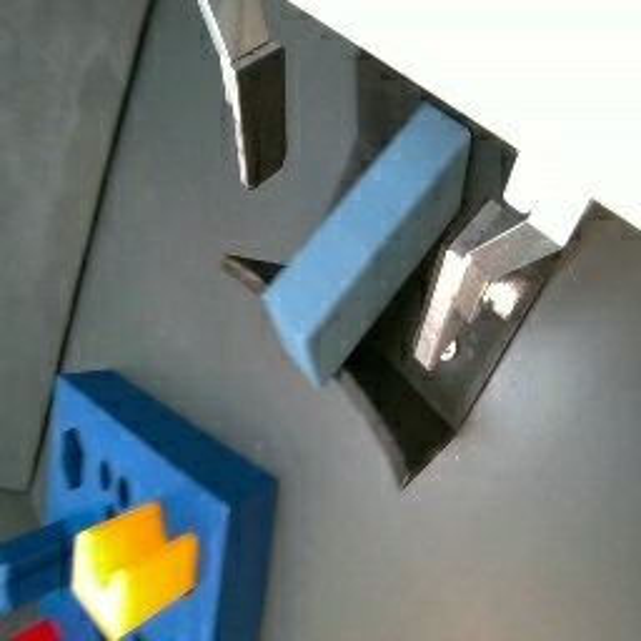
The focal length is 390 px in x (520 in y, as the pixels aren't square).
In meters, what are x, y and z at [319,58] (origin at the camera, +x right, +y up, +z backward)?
(0.004, 0.131, -0.257)

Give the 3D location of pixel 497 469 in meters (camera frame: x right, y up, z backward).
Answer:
(0.093, -0.056, -0.198)

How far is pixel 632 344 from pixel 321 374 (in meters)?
0.135

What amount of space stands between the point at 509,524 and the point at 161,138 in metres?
0.346

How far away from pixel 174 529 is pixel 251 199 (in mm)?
183

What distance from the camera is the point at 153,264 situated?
35.8 centimetres

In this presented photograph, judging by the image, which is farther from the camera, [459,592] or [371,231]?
[459,592]

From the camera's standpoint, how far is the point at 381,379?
0.198 metres

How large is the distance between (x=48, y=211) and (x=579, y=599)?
0.484 meters

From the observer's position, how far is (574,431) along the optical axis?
0.179 metres

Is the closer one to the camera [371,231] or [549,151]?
[549,151]

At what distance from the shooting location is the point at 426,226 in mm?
177

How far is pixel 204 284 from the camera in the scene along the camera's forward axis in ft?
1.049

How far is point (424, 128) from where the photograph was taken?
0.172m

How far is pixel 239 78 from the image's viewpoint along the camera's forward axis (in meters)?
0.149

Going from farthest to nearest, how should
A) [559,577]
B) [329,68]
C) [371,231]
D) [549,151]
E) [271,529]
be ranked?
[271,529]
[329,68]
[559,577]
[371,231]
[549,151]

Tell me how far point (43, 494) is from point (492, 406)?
0.531 metres

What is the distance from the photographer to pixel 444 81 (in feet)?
0.240

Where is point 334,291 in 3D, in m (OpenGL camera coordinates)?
(0.008, 0.009, -0.151)

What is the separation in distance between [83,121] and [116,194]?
56mm

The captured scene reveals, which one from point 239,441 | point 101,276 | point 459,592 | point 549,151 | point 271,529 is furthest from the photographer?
point 101,276

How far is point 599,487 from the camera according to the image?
17.4 cm

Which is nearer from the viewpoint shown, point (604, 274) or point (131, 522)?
point (604, 274)
